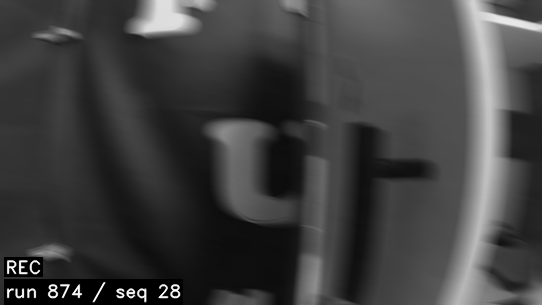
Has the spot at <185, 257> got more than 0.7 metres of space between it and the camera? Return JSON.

{"result": true}

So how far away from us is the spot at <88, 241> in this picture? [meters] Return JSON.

{"result_m": 0.810}

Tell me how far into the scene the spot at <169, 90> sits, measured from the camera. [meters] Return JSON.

{"result_m": 0.883}

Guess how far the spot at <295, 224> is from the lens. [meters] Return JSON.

{"result_m": 0.918}

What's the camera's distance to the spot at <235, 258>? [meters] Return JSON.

{"result_m": 0.913}

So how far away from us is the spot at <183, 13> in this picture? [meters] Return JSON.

{"result_m": 0.871}

